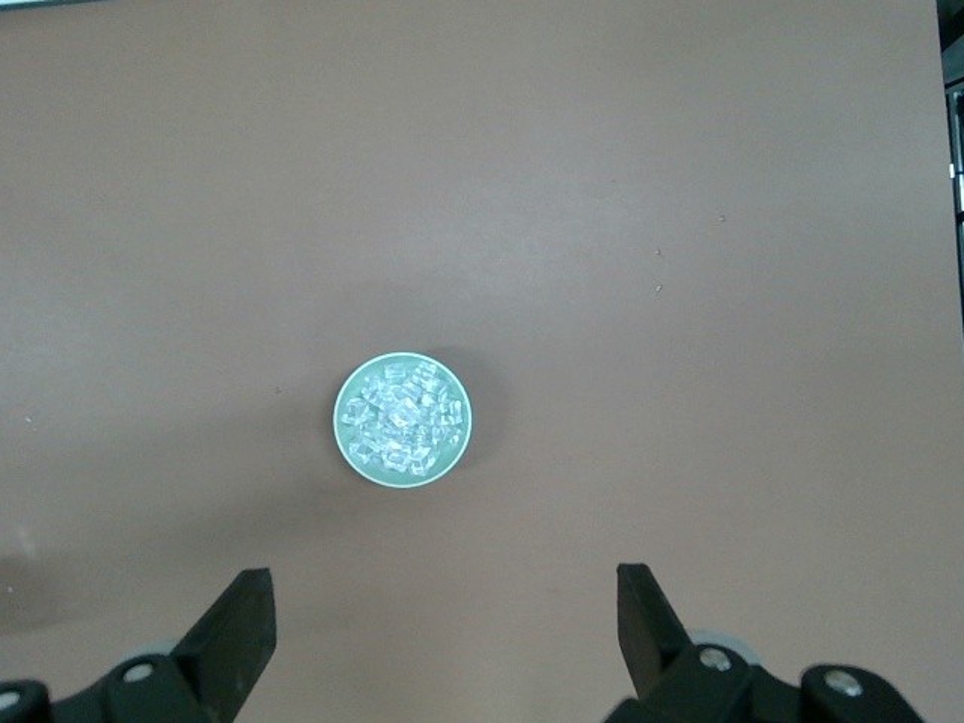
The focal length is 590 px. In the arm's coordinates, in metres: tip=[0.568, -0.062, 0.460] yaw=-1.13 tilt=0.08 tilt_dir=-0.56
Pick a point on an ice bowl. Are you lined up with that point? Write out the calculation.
Ice bowl: at (402, 420)
Spot straight below the gripper: (441, 393)
Error right in the picture ≈ -0.039 m
Error up in the picture ≈ -0.026 m
Picture right, in the arm's axes = (cos(yaw), sin(yaw)) = (cos(-1.13), sin(-1.13)) = (0.427, -0.904)
Picture up, in the arm's axes = (-sin(yaw), cos(yaw)) = (0.904, 0.427)
Move = error right × picture right + error up × picture up = -0.039 × (0.427, -0.904) + (-0.026) × (0.904, 0.427) = (-0.040, 0.024) m
Target = tip + move = (0.568, -0.062) + (-0.040, 0.024) = (0.528, -0.038) m
Distance to move = √((-0.040)² + 0.024²) = 0.047 m
Lined up (within 0.02 m)? 0.047 ≥ 0.02, so no
